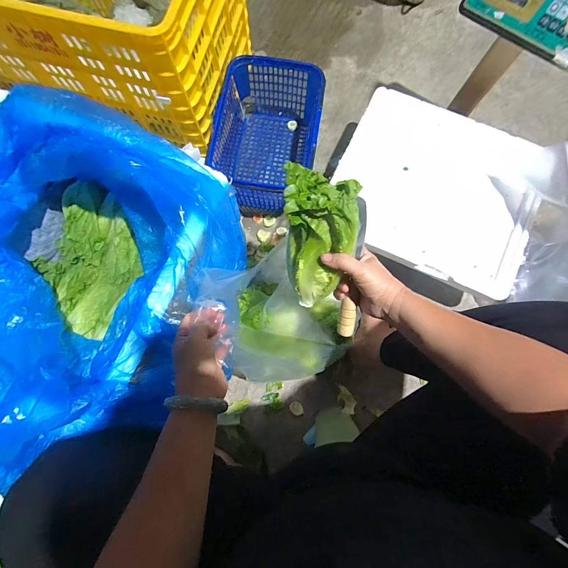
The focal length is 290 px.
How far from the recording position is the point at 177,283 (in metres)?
0.428

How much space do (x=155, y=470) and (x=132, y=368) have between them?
16.8cm

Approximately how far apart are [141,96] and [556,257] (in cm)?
94.5

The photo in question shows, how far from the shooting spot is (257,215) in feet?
2.576

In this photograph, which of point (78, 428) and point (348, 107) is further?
point (348, 107)

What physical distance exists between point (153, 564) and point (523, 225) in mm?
854

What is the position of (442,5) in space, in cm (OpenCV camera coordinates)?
(51.9, -91.5, 96.7)

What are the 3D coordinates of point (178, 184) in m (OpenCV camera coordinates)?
(-0.154, -0.145, 0.430)

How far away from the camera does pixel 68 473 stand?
36.0 centimetres

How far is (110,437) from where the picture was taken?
40.9 cm

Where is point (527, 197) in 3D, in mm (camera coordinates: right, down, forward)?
(554, -197, 669)

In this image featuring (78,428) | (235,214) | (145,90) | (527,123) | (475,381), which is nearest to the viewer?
(475,381)

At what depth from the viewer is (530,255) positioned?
2.095ft

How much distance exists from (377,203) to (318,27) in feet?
2.093

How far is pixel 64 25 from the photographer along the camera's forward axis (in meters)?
0.514

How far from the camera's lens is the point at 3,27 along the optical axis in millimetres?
549

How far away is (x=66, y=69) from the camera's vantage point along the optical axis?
0.621 meters

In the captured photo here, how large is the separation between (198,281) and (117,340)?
161 mm

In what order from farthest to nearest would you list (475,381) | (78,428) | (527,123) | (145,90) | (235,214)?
(527,123)
(145,90)
(235,214)
(78,428)
(475,381)

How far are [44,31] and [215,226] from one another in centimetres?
49.8

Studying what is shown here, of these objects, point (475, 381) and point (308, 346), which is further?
point (308, 346)

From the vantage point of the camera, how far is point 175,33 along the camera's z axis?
501mm

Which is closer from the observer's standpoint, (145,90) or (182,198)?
(182,198)
